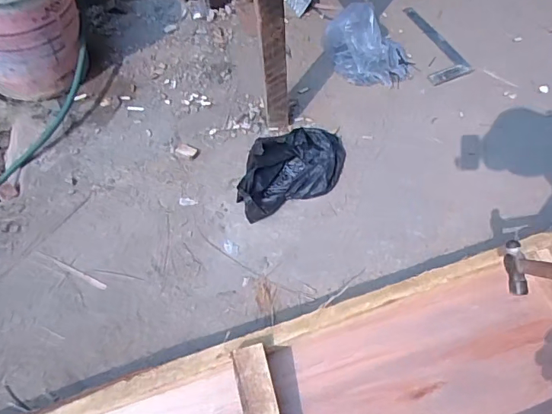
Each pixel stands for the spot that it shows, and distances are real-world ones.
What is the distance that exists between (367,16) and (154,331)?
3.251 feet

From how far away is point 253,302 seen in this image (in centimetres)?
100.9

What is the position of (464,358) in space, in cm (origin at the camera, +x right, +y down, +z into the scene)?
(37.7, 30.3, 90.5)

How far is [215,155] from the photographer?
123.1 centimetres

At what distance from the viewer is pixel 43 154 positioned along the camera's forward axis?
3.976 feet

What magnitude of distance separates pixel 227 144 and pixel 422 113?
22.10 inches

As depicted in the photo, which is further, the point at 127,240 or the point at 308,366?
the point at 127,240

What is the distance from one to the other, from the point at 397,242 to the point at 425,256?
0.071 m

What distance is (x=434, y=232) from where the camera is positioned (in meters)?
1.114

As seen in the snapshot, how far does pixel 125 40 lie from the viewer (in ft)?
4.682

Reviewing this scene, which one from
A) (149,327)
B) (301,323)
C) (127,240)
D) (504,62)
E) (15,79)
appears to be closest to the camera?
(301,323)

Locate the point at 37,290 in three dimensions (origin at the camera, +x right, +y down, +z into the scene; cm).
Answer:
(-50.6, 17.8, 102.7)

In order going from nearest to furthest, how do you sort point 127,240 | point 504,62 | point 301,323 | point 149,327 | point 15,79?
1. point 301,323
2. point 149,327
3. point 127,240
4. point 15,79
5. point 504,62

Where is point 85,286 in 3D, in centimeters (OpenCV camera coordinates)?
(-40.7, 17.1, 102.8)

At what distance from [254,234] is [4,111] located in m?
0.761

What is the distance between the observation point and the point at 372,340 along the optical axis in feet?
2.982

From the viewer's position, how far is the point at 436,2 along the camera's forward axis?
5.116 feet

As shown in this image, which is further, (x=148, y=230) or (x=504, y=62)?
(x=504, y=62)

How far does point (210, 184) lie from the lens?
117.1 centimetres

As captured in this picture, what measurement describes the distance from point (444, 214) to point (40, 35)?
1.073m

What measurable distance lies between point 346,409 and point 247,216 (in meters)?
0.476

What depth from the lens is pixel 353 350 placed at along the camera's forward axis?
2.955ft

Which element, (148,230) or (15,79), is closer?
(148,230)
